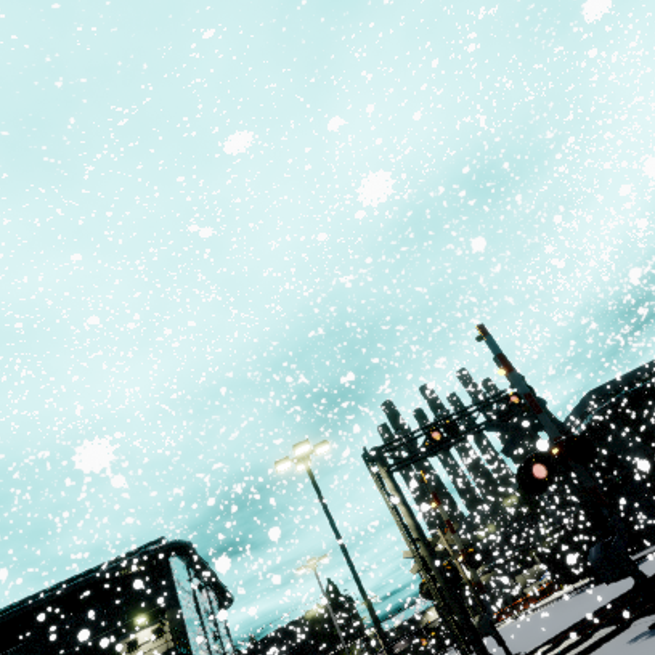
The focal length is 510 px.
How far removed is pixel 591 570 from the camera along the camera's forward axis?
37.3 meters

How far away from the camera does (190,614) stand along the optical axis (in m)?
37.3

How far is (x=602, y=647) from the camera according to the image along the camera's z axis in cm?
1134

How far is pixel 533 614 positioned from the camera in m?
49.3

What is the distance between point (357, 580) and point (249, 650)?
6327 cm

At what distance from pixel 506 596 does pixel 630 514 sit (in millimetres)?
47011

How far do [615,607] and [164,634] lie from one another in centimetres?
2751

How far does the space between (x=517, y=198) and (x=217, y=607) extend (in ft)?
174

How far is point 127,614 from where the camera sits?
33789 mm

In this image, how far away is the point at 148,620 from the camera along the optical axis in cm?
3346

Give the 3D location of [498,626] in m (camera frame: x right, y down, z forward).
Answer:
(21.70, 37.70, 65.93)

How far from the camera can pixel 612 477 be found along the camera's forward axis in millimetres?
42202

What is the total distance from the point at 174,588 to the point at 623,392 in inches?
1374

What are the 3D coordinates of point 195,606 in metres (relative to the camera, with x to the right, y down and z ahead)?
(-10.22, 21.51, 40.86)

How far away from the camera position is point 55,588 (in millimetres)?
34561

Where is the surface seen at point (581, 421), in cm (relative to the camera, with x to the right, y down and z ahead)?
(2144, 781, 4308)

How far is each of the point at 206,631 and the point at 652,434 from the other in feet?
121

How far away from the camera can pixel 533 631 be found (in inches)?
1185
